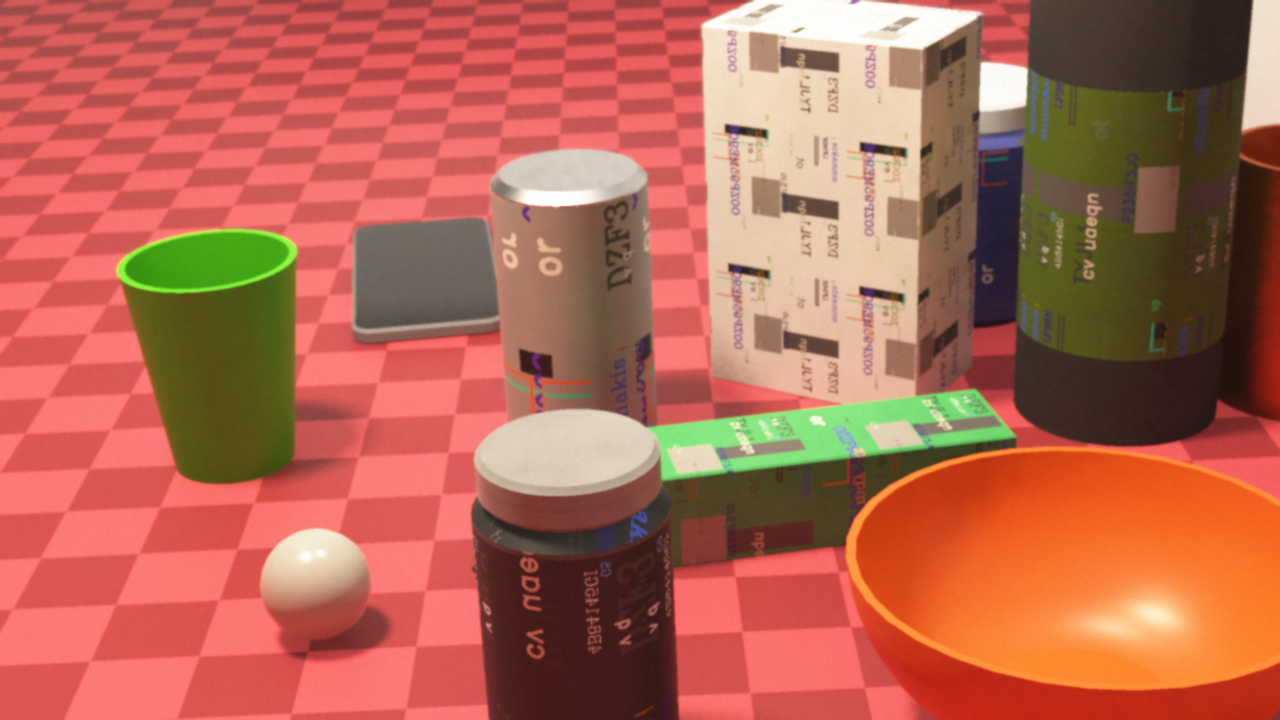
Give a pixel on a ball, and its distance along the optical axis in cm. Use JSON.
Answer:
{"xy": [316, 584], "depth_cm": 66.5}

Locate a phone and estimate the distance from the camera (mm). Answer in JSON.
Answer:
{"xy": [423, 281], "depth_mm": 993}

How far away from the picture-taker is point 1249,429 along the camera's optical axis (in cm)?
81.3

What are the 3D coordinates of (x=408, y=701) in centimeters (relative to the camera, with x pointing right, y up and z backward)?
(-7.9, -11.7, -64.8)

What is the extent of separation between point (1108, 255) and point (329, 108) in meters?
0.712

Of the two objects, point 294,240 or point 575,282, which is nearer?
point 575,282

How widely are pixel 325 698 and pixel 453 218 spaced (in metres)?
0.474

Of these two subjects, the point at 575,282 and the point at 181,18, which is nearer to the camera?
the point at 575,282

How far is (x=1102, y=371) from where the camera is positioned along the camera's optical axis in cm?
79.1

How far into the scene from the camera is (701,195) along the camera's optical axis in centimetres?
112.8

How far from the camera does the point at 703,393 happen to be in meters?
0.870

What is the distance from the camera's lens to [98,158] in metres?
1.248

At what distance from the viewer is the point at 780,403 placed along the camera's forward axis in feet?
2.810

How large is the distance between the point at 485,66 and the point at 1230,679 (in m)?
0.983

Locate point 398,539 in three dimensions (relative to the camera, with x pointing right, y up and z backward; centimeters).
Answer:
(-9.6, -7.2, -75.4)

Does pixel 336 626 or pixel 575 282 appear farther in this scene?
pixel 575 282

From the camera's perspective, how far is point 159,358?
0.779 meters

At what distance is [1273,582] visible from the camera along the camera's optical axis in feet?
2.064

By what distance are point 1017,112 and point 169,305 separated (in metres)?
0.397
